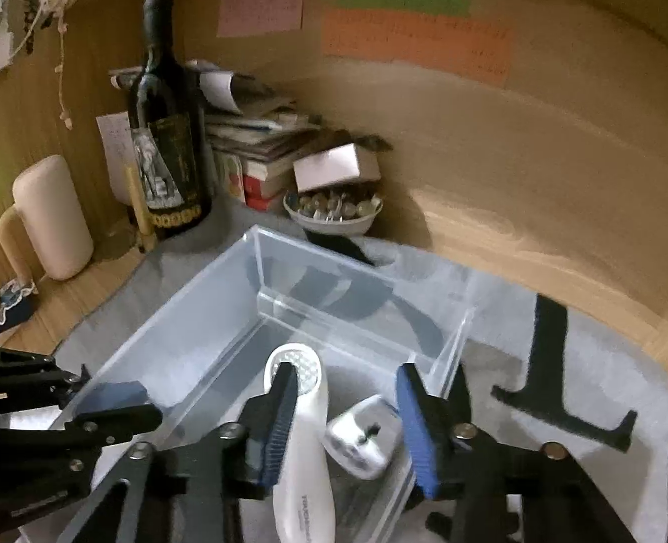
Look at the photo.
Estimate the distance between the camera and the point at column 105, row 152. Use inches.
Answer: 12.7in
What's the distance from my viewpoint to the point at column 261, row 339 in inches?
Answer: 9.1in
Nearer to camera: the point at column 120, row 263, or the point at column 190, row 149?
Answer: the point at column 190, row 149
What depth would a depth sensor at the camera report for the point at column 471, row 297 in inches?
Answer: 10.8in
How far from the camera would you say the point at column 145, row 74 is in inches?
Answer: 7.9in
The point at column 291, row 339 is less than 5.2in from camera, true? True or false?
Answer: false
